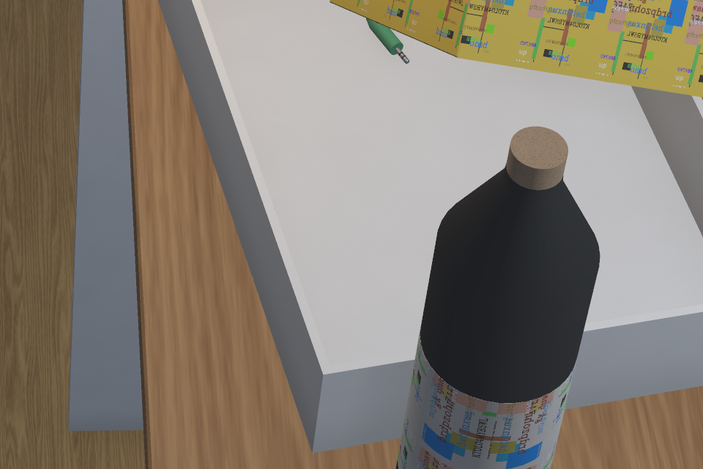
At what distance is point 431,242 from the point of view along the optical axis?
185.3cm

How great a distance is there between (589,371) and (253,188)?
9.23 inches

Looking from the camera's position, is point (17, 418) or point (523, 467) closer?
point (523, 467)

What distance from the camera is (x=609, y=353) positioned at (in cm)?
174.5

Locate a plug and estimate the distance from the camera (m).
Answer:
[388,39], 1.958 m

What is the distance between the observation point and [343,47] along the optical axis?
77.24 inches

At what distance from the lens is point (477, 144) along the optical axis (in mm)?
1914

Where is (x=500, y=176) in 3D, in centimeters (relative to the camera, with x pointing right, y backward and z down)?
(7.7, -151.0, -3.0)

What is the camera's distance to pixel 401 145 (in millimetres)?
1907

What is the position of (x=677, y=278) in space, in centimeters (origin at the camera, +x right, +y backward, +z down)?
(20.8, -185.3, 2.8)

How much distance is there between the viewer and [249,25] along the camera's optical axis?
6.456ft

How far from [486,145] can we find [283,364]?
236 millimetres

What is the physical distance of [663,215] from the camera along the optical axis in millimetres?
1887

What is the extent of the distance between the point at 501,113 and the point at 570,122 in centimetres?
4.6

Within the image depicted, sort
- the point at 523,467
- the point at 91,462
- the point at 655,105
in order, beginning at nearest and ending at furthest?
the point at 523,467
the point at 655,105
the point at 91,462

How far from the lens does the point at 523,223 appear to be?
1502mm

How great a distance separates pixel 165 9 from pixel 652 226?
36.1cm
